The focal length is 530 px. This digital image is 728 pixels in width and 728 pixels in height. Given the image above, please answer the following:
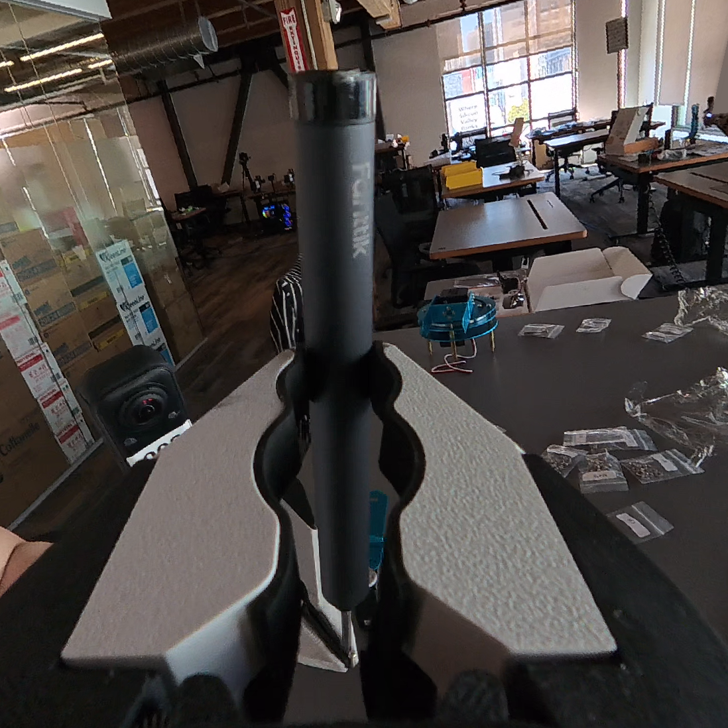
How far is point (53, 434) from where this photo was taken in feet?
9.504

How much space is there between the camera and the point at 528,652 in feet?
0.204

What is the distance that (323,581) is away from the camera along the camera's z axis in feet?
0.529

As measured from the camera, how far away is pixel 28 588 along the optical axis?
2.70 inches

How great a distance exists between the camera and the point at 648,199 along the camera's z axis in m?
4.710

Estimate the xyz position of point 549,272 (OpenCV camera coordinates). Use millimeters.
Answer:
(643, -303, 1934)

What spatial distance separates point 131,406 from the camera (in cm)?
25.8

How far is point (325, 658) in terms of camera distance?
0.651ft

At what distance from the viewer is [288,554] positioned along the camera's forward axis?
7.4cm

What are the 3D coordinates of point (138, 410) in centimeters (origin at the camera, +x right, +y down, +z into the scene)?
(-11.4, 2.5, 26.2)

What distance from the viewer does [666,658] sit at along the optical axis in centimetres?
6.2

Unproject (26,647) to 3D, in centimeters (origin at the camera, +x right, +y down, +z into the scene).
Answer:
(-4.1, 3.5, 6.1)
